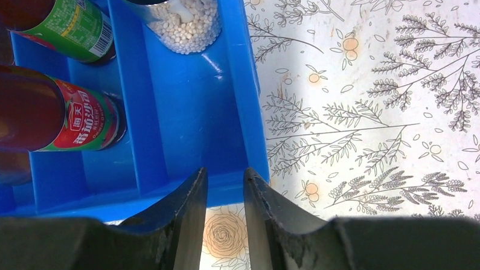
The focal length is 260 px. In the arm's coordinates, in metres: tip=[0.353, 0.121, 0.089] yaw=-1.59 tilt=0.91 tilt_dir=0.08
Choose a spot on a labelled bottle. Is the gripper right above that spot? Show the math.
Labelled bottle: pixel (34, 113)
Going straight down, the gripper lands at: (237, 164)
Error right in the picture ≈ -0.109 m
Error up in the picture ≈ 0.035 m
Picture right, in the arm's axes = (cos(yaw), sin(yaw)) = (cos(-1.59), sin(-1.59)) = (-0.019, -1.000)
Picture up, in the arm's axes = (-sin(yaw), cos(yaw)) = (1.000, -0.019)
Move = error right * picture right + error up * picture up = -0.109 * (-0.019, -1.000) + 0.035 * (1.000, -0.019) = (0.037, 0.108) m
Target = tip + move = (0.353, 0.121) + (0.037, 0.108) = (0.390, 0.229) m
Length of the move = sqrt(0.037^2 + 0.108^2) = 0.114 m
Lined up (within 0.02 m)? 0.114 >= 0.02, so no
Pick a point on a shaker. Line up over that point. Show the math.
Shaker: pixel (180, 16)
Going straight down, the gripper lands at: (237, 164)
Error right in the picture ≈ -0.035 m
Error up in the picture ≈ 0.107 m
Picture right, in the arm's axes = (cos(yaw), sin(yaw)) = (cos(-1.59), sin(-1.59)) = (-0.019, -1.000)
Picture up, in the arm's axes = (-sin(yaw), cos(yaw)) = (1.000, -0.019)
Move = error right * picture right + error up * picture up = -0.035 * (-0.019, -1.000) + 0.107 * (1.000, -0.019) = (0.108, 0.033) m
Target = tip + move = (0.353, 0.121) + (0.108, 0.033) = (0.461, 0.154) m
Length of the move = sqrt(0.108^2 + 0.033^2) = 0.113 m
Lined up before moving (within 0.02 m)? 0.113 >= 0.02, so no
